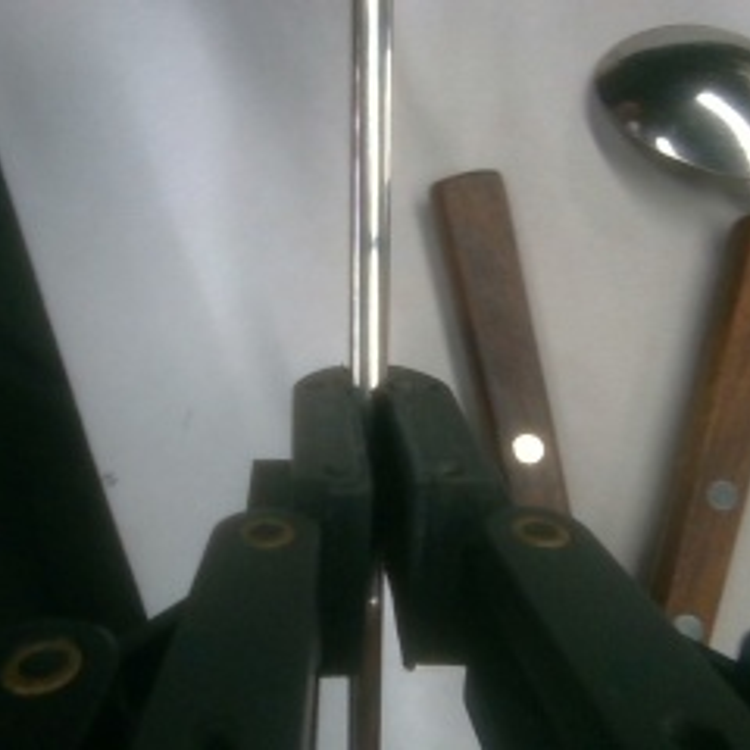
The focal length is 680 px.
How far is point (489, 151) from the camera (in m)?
0.158
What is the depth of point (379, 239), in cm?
9.5
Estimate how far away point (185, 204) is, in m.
0.160
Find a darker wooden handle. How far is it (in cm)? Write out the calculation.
Position in the image: (470, 195)
Opposite edges: (473, 352), (531, 338)
Size in the image = √((531 - 473)² + (352 - 338)²) = 60 px
Real size ≈ 1.3 cm
Depth = focal length · real size / size in the image = 680 · 1.3 / 60 = 14.7 cm
